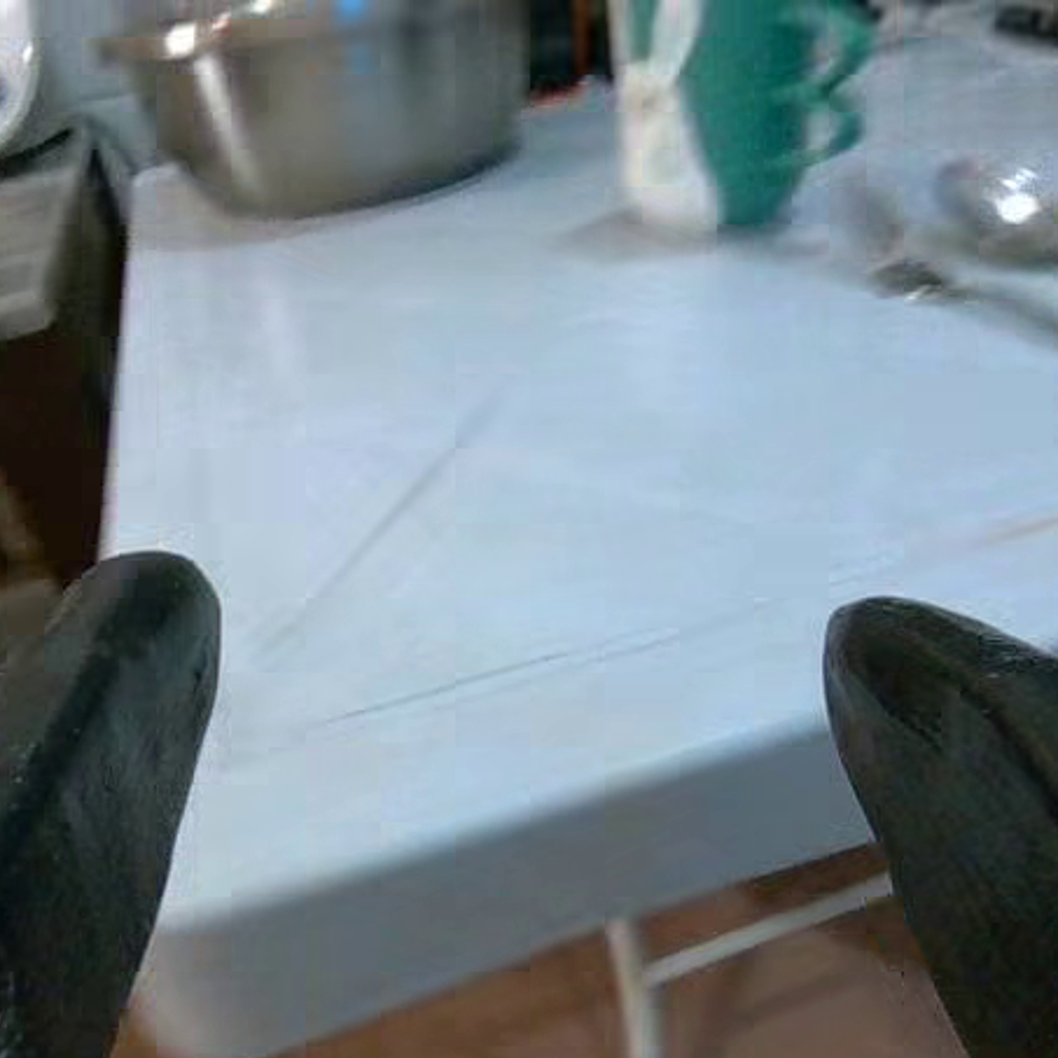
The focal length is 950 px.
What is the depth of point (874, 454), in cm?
24.6
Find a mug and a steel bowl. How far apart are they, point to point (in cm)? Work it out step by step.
Mug: pixel (722, 80), depth ~ 35.2 cm
Steel bowl: pixel (297, 134), depth ~ 50.6 cm
Gap in the image plane ~ 19.3 cm
Depth gap = 50.6 - 35.2 = 15.4 cm
Straight-line distance = sqrt(gap in the image plane**2 + depth gap**2) = sqrt(19.3**2 + 15.4**2) = 24.7 cm
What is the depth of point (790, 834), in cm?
18.0
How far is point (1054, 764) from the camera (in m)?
0.07
